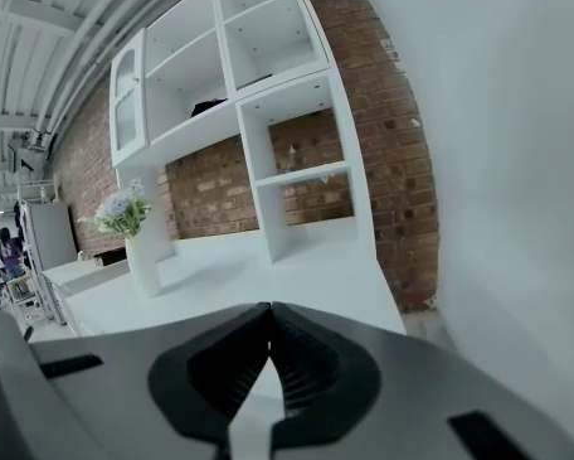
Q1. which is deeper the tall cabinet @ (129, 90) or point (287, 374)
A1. The tall cabinet @ (129, 90) sits farther back.

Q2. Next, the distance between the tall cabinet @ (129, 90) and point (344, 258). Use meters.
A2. They're about 1.060 m apart.

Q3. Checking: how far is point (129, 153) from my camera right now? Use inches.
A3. I'd say 23.1 in.

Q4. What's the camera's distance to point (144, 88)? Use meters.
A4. Looks like 0.515 m.

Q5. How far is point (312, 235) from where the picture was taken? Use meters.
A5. It's 0.697 m away.

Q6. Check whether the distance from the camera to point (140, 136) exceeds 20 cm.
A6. Yes.

